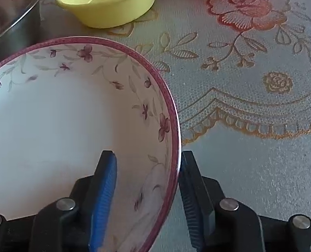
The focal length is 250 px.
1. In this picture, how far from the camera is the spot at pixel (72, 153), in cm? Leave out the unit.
15.5
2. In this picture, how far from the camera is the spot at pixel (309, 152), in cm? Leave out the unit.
12.8
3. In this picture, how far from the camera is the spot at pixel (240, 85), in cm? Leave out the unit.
16.4
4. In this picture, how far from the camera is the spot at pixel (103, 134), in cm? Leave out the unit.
15.8
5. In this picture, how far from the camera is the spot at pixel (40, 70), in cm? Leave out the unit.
19.2
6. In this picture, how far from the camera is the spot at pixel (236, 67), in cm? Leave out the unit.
17.2
